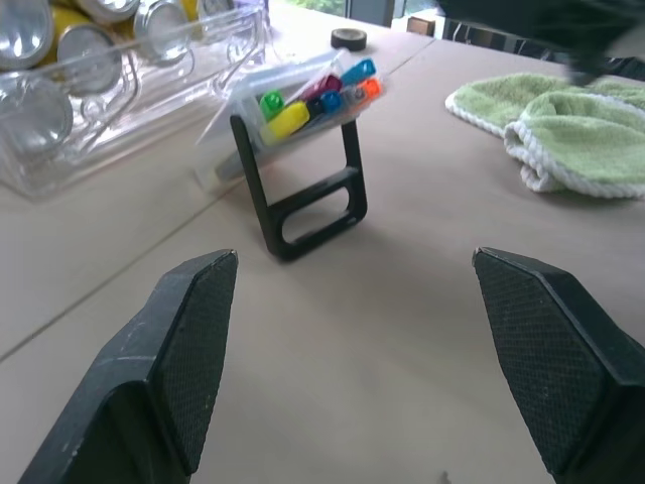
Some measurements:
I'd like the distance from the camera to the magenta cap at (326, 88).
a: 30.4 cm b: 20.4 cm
b
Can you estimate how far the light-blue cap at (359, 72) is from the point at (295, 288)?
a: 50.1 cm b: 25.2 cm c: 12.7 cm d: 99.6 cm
c
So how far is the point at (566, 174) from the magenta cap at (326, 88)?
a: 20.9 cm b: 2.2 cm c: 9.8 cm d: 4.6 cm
a
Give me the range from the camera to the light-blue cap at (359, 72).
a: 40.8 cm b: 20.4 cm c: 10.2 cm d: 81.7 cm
b
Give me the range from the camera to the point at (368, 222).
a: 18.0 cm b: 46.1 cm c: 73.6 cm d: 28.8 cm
d
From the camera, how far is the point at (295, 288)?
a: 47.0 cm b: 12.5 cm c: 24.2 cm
c
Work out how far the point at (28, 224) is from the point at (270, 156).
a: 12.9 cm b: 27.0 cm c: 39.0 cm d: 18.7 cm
d
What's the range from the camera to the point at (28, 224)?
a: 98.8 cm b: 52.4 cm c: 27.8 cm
c
